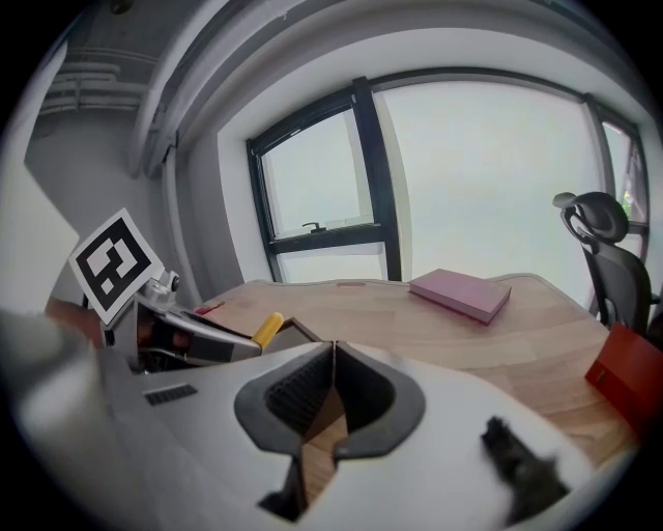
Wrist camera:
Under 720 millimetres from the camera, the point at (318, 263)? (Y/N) N.
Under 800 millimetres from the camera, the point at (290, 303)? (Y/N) Y.
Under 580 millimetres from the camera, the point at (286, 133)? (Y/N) N.
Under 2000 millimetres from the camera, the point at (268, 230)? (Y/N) Y.
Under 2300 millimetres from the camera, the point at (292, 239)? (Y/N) Y.
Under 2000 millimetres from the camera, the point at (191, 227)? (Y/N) Y.
